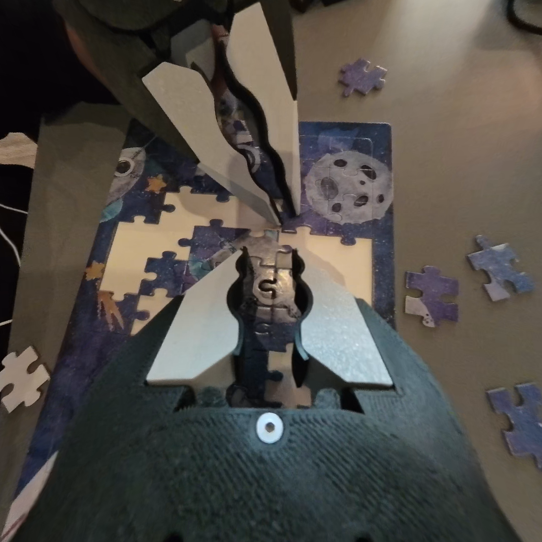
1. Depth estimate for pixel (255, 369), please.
roughly 140 mm
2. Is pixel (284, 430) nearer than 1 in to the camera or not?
no
